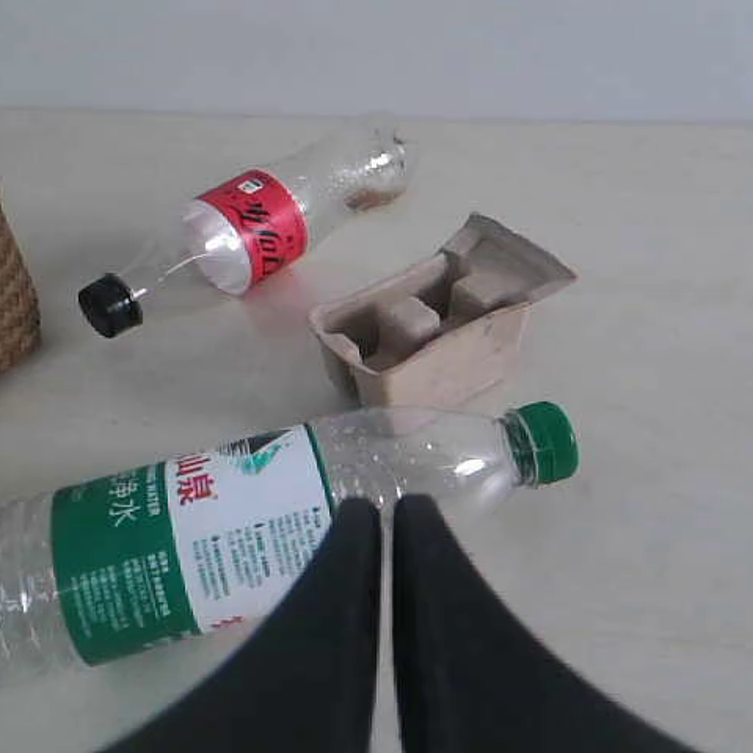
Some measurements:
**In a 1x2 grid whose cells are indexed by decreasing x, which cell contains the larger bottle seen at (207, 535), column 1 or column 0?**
column 1

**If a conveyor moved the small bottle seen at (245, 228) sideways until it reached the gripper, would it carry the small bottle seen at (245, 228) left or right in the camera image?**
right

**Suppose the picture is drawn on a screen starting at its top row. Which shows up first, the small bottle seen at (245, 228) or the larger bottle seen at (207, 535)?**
the small bottle

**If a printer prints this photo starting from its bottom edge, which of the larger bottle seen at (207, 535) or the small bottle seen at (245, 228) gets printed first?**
the larger bottle

